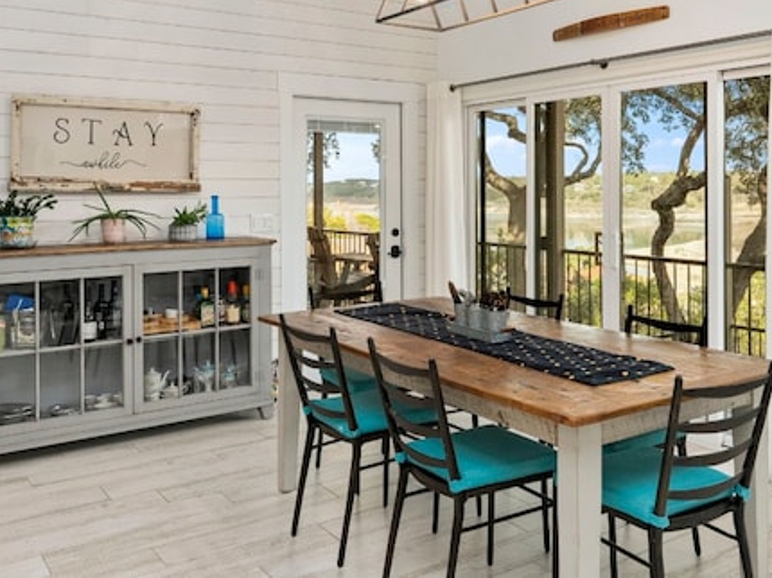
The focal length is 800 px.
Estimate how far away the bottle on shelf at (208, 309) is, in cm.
458.2
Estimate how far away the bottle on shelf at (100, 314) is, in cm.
425.4
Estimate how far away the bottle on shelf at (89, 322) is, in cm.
422.3
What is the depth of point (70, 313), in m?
4.17
